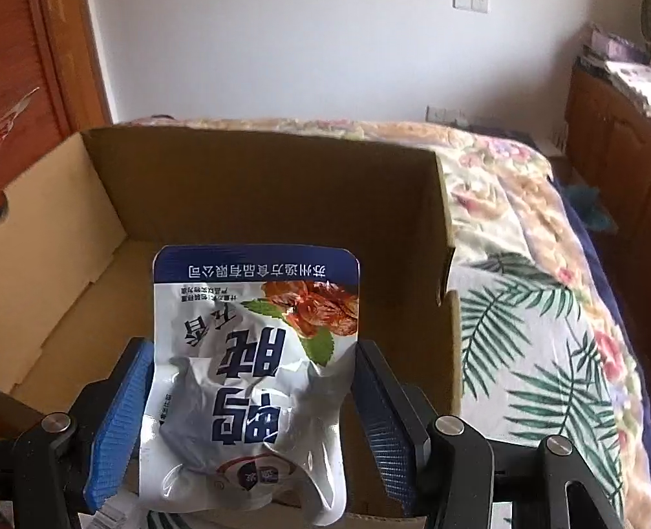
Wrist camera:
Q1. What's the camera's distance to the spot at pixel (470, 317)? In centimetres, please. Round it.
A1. 31 cm

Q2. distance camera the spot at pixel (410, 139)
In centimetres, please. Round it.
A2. 113 cm

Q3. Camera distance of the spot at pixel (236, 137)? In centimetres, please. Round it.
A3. 28 cm

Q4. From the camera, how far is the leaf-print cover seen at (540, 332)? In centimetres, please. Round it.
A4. 30 cm

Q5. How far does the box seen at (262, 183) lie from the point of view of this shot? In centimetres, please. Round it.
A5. 30 cm

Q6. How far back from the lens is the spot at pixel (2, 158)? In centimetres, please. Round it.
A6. 78 cm

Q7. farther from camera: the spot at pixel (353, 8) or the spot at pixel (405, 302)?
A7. the spot at pixel (353, 8)

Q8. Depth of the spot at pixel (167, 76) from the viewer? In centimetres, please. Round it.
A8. 185 cm

